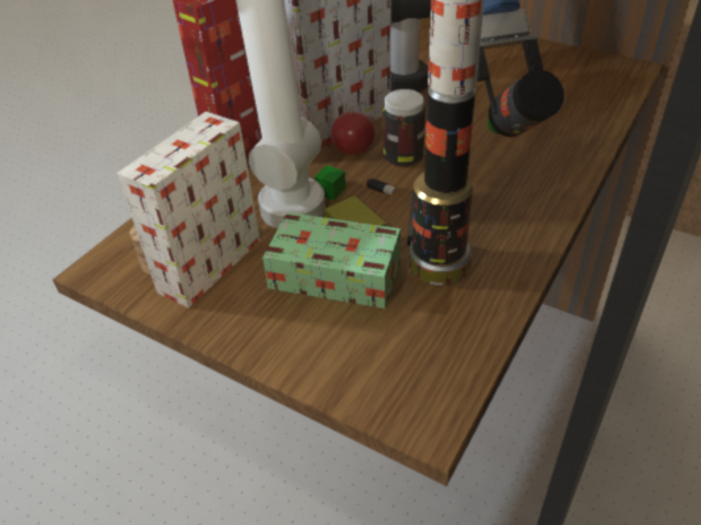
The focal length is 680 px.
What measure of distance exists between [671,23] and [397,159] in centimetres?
63.9

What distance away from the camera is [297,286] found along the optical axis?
0.908 meters

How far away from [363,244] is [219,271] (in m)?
0.205

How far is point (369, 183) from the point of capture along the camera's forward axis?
1.071 metres

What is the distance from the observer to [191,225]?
852 millimetres

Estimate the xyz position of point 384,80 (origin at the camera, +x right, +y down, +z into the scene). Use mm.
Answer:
(59, -321, 1192)

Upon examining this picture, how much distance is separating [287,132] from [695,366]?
134.9cm

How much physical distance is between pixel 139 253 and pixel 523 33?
0.590 metres

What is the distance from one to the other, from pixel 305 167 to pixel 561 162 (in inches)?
17.38

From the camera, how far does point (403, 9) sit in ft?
3.866

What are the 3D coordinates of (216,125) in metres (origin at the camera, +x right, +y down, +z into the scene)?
(-0.169, -0.173, 0.857)

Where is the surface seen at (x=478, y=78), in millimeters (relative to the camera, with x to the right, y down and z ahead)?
(164, -236, 861)

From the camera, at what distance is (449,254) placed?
0.879 metres

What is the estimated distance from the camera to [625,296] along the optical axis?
43.8 centimetres

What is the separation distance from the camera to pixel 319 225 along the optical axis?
928mm

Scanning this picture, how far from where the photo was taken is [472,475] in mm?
1550

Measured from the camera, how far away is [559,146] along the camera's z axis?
1.145 metres
